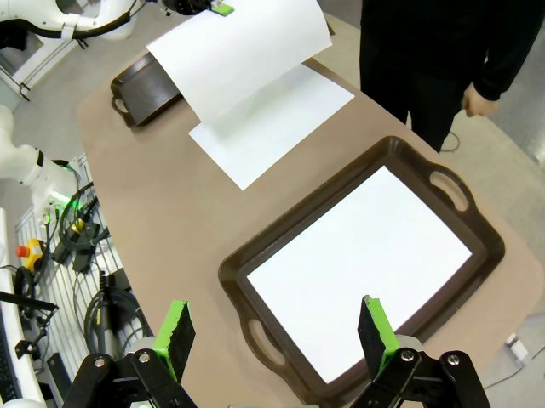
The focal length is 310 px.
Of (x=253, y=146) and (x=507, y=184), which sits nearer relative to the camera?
(x=253, y=146)

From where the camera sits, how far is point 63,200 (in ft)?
2.64

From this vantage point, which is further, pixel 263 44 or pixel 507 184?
pixel 507 184

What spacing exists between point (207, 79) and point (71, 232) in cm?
64.3

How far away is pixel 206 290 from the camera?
0.50 meters

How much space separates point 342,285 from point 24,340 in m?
0.88

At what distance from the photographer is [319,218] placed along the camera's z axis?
19.54 inches

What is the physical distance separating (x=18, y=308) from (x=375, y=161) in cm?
114.4

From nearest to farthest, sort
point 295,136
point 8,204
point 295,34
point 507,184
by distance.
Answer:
point 295,34 → point 295,136 → point 507,184 → point 8,204

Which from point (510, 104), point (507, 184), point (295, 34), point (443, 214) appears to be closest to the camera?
point (443, 214)

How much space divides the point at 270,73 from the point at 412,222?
35.5 cm

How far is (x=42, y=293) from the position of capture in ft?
2.51

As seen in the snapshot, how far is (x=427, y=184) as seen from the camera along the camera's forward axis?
47.3cm

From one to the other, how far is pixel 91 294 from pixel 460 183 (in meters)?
0.89

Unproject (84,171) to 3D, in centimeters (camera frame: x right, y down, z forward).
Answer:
(-63.7, -14.0, 89.4)

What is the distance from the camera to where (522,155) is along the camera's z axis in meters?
1.31

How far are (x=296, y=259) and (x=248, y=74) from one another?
0.33 meters

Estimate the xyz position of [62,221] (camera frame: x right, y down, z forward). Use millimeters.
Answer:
(-649, 26, 788)

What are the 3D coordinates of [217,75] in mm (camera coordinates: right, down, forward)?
(-94, -230, 472)

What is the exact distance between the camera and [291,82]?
635 mm

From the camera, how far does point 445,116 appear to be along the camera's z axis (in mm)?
776

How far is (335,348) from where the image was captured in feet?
1.36

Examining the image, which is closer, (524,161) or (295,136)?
(295,136)
